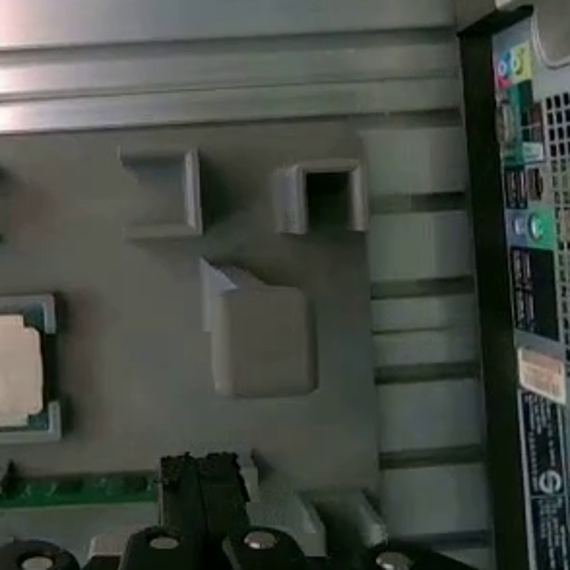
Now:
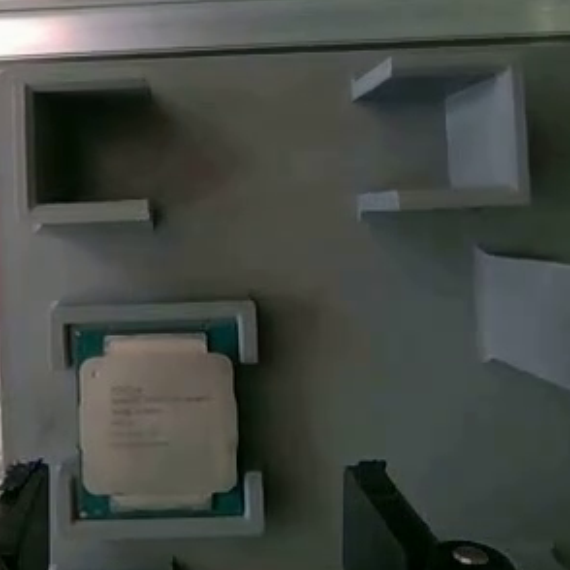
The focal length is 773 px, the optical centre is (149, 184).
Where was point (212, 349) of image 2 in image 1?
[26, 325]
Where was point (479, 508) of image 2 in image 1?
[205, 426]
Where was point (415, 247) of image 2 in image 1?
[163, 259]
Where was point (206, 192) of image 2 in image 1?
[29, 225]
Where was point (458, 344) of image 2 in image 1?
[191, 320]
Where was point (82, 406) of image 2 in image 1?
out of view
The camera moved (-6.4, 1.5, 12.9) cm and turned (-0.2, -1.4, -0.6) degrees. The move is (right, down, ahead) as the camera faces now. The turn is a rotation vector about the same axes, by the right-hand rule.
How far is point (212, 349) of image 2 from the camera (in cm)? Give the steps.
Match in image 1: (26, 325)
Lens distortion: small
With the camera's turn undone = (26, 325) rotated by (0.2, 1.4, 0.6) degrees = (44, 321)
Shift in x = 44 − 212 = -168 px
Pixels from centre = 44 − 149 = -105 px
Depth = (focal length × move right − pixels from centre × move ahead) / shift = (773 × (-6.4) − (-105) × 12.9) / (-168) = (-4947.2 − (-1354.5)) / (-168) = -3592.7 / (-168) = 21.4 cm
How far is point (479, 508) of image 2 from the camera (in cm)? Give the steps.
Match in image 1: (205, 426)
Lens distortion: small
With the camera's turn undone = (205, 426) rotated by (0.2, 1.4, 0.6) degrees = (221, 424)
Shift in x = 221 − 479 = -258 px
Pixels from centre = 221 − 149 = 72 px
Depth = (focal length × move right − pixels from centre × move ahead) / shift = (773 × (-6.4) − 72 × 12.9) / (-258) = (-4947.2 − 928.8) / (-258) = -5876 / (-258) = 22.8 cm
